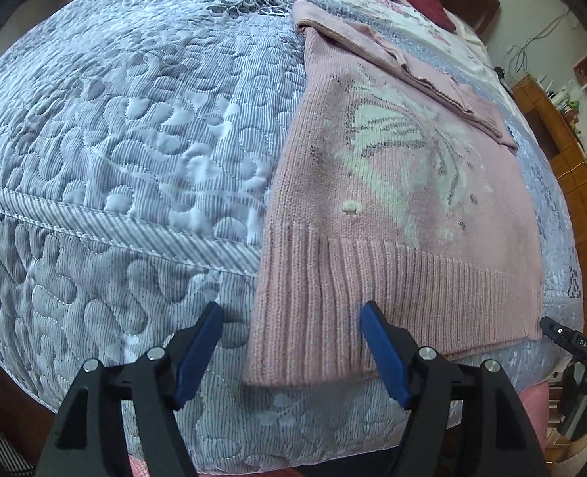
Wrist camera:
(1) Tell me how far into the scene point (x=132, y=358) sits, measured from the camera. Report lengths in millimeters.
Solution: 95 mm
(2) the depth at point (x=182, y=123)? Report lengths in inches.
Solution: 5.2 in
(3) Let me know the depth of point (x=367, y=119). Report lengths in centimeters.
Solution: 17.6 cm
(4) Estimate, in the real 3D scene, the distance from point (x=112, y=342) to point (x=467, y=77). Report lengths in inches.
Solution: 34.1 in
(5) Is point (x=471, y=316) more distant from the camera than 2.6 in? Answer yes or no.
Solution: yes
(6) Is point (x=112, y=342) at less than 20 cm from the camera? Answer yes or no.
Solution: yes
